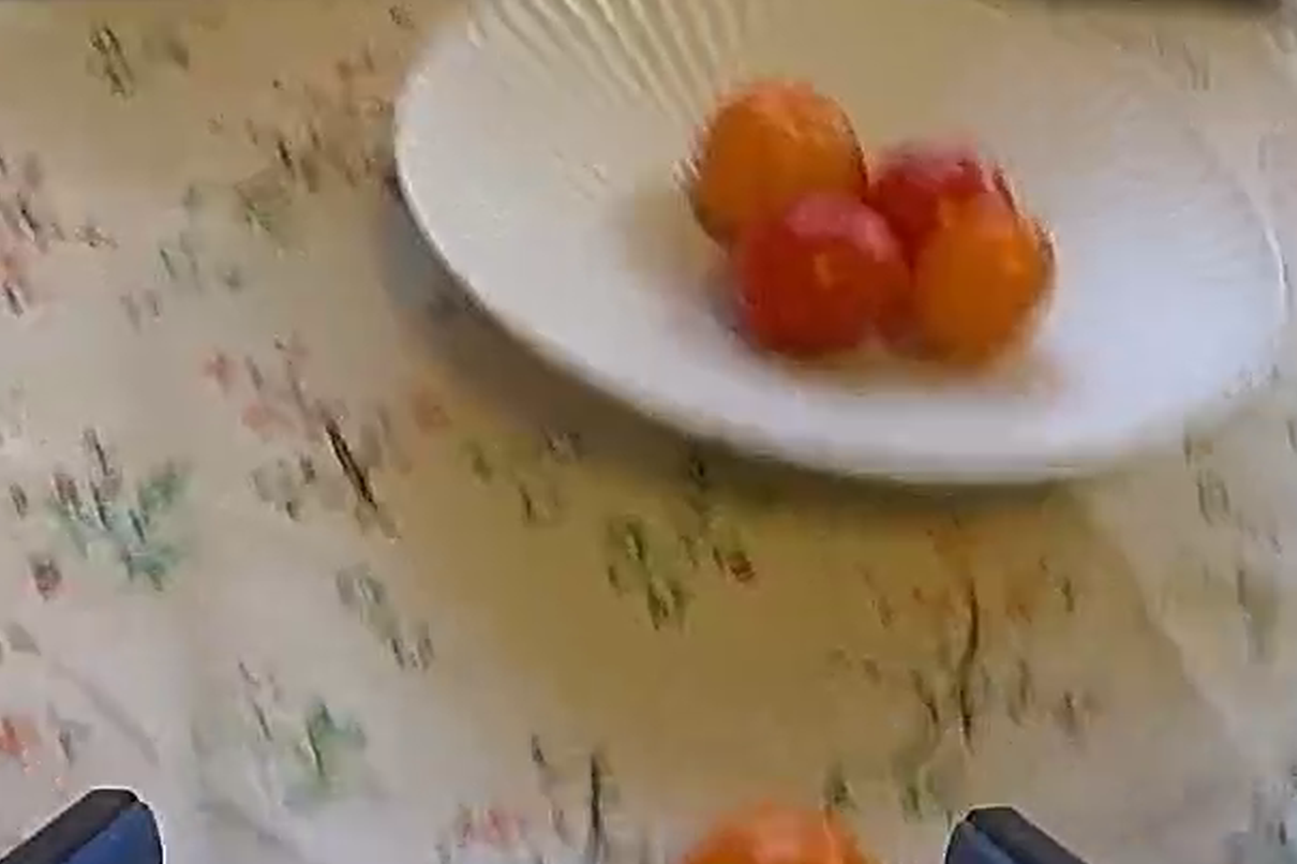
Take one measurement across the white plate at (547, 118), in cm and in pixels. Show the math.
Real span ≈ 21.1 cm
Edge pixels: (402, 90), (1281, 329)
Span in the image = sqrt((1281 - 402)^2 + (329 - 90)^2) = 911 px
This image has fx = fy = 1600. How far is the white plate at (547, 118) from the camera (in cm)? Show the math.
Distance = focal length * real span / span in the image = 1600 * 21.1 / 911 = 37.1 cm
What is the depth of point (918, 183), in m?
0.371
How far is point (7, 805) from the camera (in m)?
0.265
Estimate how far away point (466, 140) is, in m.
0.370
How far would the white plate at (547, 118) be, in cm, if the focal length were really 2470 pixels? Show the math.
Distance = focal length * real span / span in the image = 2470 * 21.1 / 911 = 57.2 cm
